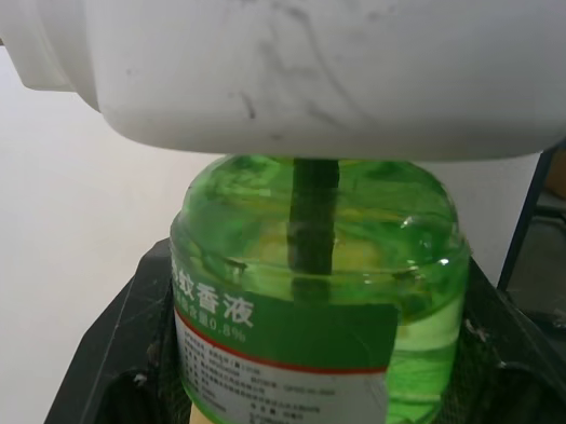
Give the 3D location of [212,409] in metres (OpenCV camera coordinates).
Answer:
(-0.010, 0.029, 0.062)

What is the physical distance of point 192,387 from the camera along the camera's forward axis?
63 millimetres

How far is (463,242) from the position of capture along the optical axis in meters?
0.07

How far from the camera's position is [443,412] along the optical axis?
0.07m

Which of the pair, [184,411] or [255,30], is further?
[184,411]

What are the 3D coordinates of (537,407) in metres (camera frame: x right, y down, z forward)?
(0.033, 0.026, 0.058)

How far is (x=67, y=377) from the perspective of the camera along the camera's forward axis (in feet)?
0.18

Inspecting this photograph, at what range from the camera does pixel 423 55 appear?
0.04 meters

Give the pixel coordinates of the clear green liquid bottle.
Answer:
(314, 303)

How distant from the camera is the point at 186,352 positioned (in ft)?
0.20

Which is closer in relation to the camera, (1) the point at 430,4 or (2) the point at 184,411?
(1) the point at 430,4

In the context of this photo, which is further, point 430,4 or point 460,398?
point 460,398

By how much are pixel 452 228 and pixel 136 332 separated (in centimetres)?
4.8

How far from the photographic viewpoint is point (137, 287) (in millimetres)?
68

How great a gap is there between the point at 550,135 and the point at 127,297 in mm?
61

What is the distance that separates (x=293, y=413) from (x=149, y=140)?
4.0 cm

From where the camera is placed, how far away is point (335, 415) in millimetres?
57

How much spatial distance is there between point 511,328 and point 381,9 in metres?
0.05
